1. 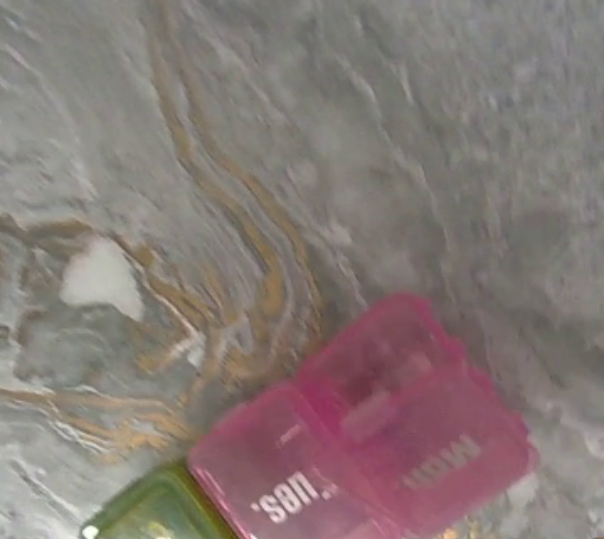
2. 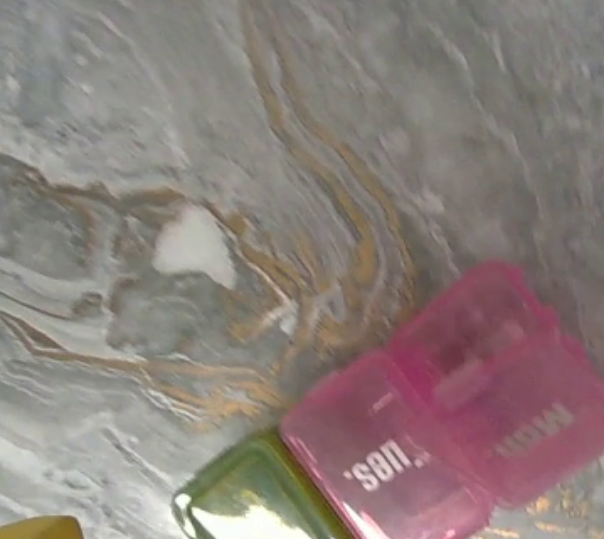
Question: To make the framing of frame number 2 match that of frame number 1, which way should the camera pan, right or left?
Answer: right

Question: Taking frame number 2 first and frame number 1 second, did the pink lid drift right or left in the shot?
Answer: left

